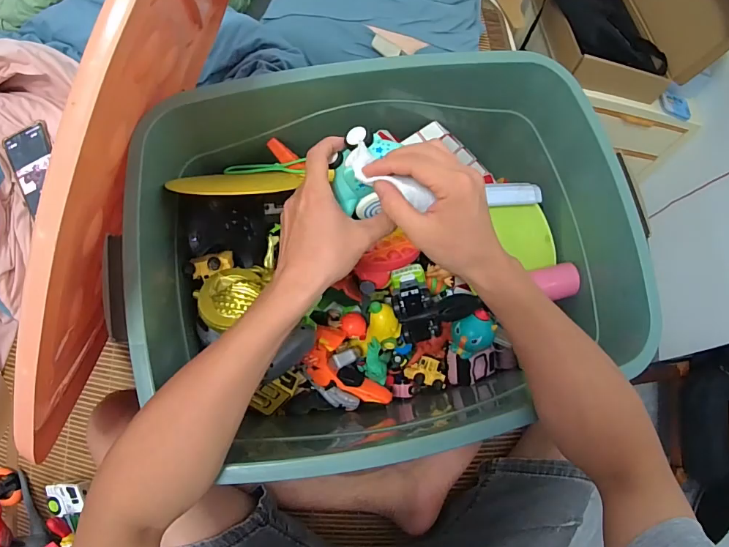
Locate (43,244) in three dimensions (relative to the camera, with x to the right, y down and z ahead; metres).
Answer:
(-0.196, -0.014, 0.227)

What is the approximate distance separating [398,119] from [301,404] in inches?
15.15

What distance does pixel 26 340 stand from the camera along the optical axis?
24.7 centimetres

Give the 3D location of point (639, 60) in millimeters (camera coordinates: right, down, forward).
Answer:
(542, -379, 674)

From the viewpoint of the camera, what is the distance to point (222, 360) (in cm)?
30.6

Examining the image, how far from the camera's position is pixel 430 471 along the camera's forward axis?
21.79 inches

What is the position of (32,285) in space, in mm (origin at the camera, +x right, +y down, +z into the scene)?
(-213, 14, 234)

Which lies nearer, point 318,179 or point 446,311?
point 318,179

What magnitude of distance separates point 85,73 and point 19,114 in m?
0.430

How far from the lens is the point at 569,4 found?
70.0cm

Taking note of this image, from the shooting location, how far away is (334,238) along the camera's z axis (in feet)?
1.151

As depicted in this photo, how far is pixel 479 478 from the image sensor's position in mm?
564

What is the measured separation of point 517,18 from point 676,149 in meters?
0.456

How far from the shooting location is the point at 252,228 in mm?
494

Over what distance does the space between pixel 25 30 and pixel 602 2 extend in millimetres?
1166

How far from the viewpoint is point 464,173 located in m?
0.334

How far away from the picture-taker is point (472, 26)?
2.269 ft

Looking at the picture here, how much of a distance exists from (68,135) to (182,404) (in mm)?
194

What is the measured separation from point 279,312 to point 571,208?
379 millimetres
